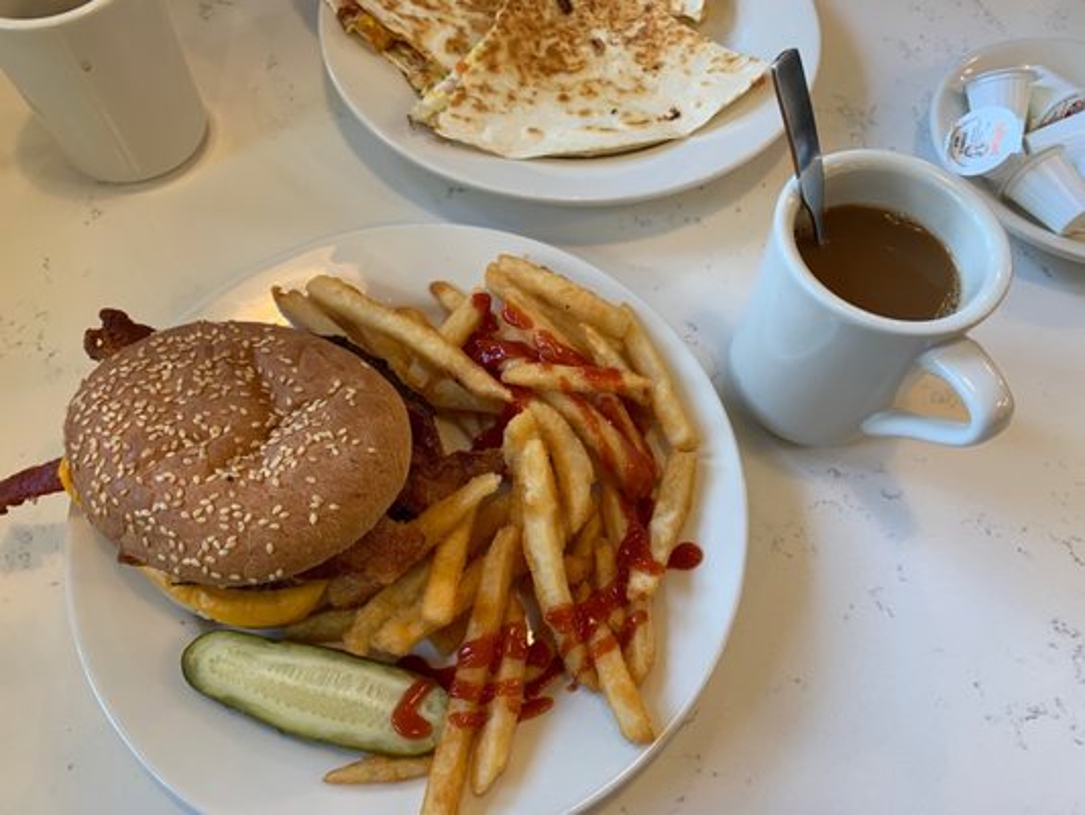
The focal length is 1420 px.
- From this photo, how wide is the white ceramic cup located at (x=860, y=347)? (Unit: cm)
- around 9.9cm
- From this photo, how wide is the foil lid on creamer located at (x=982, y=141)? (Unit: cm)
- around 3.4cm
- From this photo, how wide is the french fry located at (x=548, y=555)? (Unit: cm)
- around 1.2cm
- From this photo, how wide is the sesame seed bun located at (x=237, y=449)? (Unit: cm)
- around 11.3cm
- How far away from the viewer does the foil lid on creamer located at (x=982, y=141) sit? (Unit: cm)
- around 57.3cm
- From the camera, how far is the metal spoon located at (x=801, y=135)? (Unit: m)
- around 0.477m
